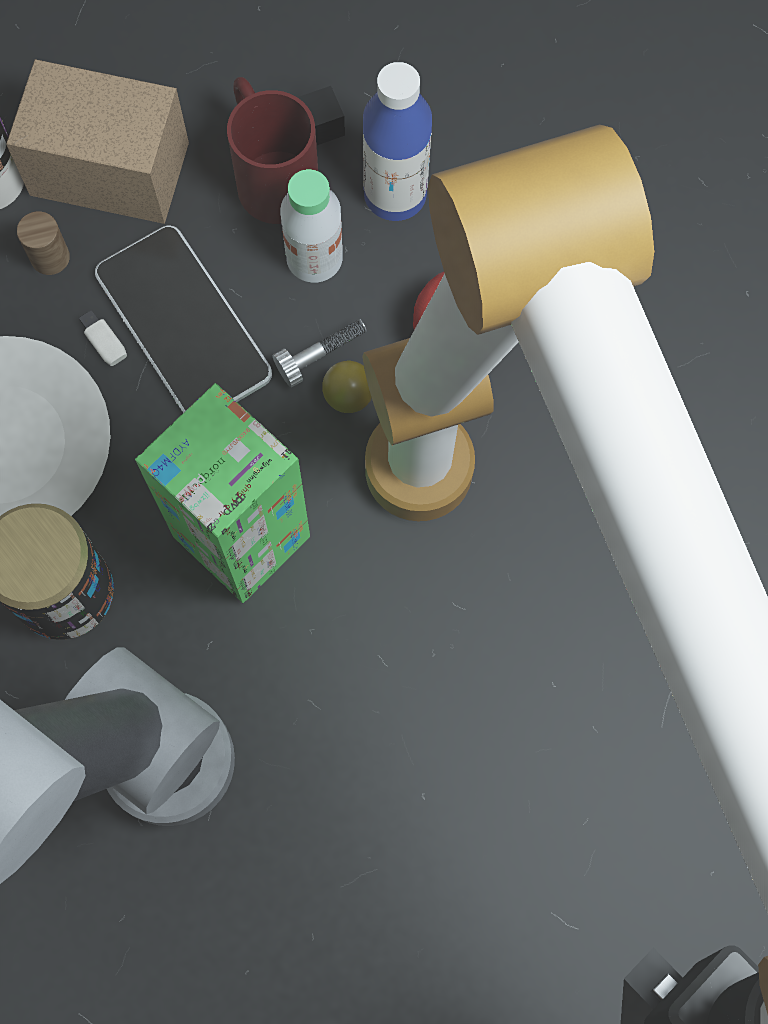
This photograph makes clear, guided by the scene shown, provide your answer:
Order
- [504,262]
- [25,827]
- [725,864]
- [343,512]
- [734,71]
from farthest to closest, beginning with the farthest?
[734,71] > [343,512] > [725,864] > [25,827] > [504,262]

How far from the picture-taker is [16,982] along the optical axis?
100.4 cm

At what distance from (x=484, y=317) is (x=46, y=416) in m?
0.650

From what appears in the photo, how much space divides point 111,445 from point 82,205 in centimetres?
20.5

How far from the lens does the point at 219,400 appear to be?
927mm

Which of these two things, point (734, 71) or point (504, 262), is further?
point (734, 71)

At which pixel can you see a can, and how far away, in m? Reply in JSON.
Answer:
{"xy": [52, 572], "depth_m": 0.973}

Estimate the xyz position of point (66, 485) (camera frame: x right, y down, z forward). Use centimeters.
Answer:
(-23.9, -2.0, 109.4)

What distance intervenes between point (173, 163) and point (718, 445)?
0.481 meters

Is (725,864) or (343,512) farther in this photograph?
(343,512)

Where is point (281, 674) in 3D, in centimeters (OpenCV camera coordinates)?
(-7.5, 11.9, 106.6)

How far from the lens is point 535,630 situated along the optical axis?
1.077 metres

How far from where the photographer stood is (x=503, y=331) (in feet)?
2.074

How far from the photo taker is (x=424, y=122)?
1.059 m

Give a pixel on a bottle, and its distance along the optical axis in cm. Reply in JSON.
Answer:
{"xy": [396, 144], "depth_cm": 106.1}

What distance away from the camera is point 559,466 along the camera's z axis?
1.113m

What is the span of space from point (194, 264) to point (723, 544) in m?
0.702

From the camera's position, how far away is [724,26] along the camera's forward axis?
4.015 ft

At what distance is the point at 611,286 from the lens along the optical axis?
1.757 ft
